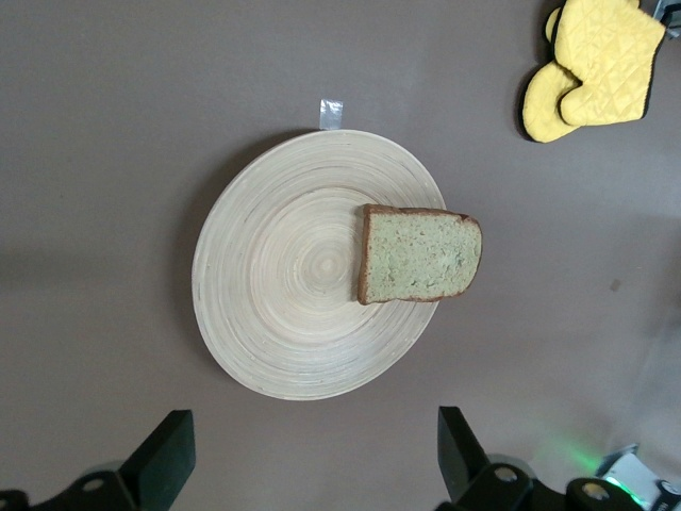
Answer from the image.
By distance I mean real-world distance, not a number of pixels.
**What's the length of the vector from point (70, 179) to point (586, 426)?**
1.063 m

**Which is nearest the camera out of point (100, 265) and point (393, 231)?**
point (100, 265)

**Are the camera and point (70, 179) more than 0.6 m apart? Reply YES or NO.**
NO

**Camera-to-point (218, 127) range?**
0.375 m

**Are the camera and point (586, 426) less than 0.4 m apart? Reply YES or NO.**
NO

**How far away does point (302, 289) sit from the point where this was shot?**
0.458 m

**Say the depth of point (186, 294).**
0.411 m

